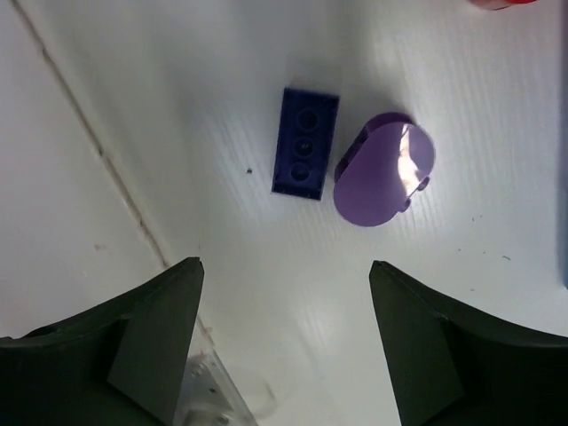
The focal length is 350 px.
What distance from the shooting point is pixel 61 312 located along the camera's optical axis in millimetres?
307

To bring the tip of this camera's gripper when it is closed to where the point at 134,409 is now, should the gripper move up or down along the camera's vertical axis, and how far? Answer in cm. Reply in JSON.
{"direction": "down", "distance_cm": 2.6}

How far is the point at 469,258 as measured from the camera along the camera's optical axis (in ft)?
0.772

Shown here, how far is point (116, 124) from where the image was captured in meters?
0.227

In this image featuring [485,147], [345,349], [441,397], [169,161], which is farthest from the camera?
[345,349]

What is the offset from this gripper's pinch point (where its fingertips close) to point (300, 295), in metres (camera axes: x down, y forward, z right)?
(0.039, 0.120, 0.010)

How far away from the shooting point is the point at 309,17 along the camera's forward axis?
0.185 metres

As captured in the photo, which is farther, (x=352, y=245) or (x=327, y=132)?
(x=352, y=245)

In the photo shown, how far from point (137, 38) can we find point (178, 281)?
16.0cm

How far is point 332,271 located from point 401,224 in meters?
0.060

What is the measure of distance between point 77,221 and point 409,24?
25.9cm

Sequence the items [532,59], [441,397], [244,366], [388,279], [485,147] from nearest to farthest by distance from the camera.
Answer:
[441,397] → [388,279] → [532,59] → [485,147] → [244,366]

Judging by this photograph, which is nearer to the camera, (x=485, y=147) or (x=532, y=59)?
(x=532, y=59)

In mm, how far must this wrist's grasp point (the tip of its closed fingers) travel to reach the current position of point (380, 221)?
76

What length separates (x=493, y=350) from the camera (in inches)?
2.39

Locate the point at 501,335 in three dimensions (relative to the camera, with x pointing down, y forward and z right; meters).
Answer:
(0.024, 0.069, 0.042)

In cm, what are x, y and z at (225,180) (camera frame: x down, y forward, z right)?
(-2.5, 23.4, -4.3)

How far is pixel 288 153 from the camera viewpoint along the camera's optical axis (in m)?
0.210

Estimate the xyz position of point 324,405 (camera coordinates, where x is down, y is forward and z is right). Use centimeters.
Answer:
(17.4, 32.1, 3.1)

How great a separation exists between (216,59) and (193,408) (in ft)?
0.901

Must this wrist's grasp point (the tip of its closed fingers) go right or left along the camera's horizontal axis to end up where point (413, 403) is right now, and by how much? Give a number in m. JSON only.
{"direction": "right", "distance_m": 0.038}

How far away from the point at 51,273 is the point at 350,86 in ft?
0.911

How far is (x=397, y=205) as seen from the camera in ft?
0.634

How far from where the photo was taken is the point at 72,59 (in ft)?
0.695

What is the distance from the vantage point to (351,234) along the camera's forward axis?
0.786 feet

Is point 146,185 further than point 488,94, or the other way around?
point 146,185

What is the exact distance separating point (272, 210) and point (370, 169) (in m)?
0.079
